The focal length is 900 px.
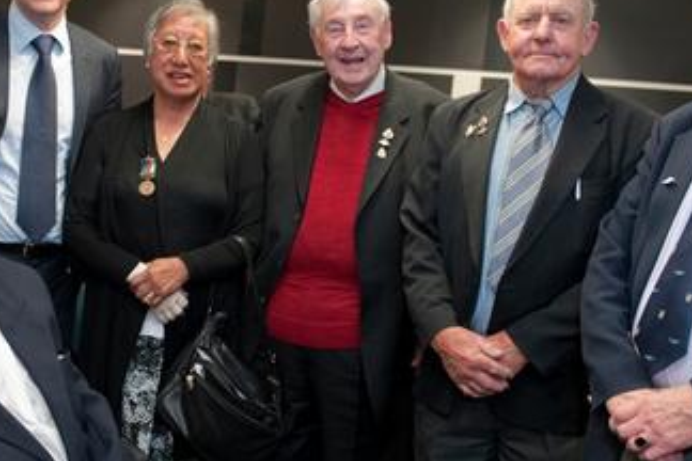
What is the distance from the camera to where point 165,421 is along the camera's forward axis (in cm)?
229

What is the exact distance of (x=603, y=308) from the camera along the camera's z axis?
1.80 metres

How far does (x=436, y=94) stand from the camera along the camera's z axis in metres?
2.47

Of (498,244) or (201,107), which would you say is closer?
(498,244)

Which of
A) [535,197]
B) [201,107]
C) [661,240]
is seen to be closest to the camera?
[661,240]

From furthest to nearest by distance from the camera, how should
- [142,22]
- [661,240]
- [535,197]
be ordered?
[142,22], [535,197], [661,240]

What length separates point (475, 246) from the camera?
2108mm

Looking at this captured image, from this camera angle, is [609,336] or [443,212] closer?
[609,336]

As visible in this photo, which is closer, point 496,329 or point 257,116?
point 496,329

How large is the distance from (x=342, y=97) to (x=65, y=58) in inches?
32.1

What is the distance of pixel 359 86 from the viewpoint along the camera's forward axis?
2389 millimetres

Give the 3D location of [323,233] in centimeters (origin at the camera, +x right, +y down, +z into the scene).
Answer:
(-6, 1, 232)

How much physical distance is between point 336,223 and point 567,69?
0.66 metres

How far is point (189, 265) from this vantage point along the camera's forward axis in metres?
2.37

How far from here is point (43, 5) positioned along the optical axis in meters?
2.43

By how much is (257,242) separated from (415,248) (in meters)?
0.49

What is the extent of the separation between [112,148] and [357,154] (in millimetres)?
693

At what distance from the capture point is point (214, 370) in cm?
224

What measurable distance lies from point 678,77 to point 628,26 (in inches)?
18.5

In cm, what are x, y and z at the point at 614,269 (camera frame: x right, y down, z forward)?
(53, 8, 185)

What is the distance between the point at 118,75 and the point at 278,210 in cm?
78

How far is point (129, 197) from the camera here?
244cm

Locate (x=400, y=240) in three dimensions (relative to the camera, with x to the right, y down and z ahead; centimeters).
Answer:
(14, 2, 231)
